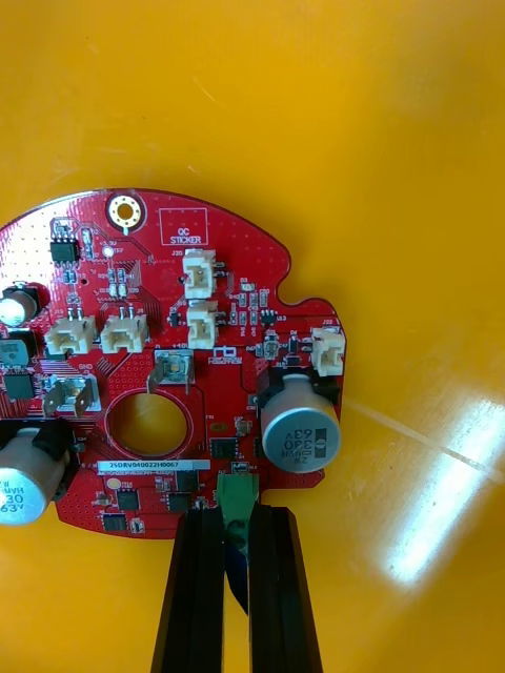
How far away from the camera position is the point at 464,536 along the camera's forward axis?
0.370ft

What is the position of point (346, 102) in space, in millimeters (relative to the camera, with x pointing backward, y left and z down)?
(-91, -23, -49)

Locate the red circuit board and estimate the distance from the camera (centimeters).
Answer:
(157, 347), 9.2 centimeters

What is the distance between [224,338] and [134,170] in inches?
1.73

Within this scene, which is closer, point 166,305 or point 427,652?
point 166,305

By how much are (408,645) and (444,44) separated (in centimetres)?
15.9

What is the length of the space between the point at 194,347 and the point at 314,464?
0.04 metres

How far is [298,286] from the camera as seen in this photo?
9.9cm

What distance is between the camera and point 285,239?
9.7 centimetres

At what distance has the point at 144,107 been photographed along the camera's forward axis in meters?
0.09

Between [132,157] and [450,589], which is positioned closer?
[132,157]

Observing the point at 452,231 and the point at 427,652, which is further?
the point at 427,652

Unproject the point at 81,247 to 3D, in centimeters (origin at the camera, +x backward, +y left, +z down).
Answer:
(-8.4, 3.3, -1.6)

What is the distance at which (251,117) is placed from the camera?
92mm

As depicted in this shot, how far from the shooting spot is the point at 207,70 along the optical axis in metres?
0.09

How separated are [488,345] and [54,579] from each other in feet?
0.45

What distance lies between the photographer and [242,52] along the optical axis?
0.09 meters

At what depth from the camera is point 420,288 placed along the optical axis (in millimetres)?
98
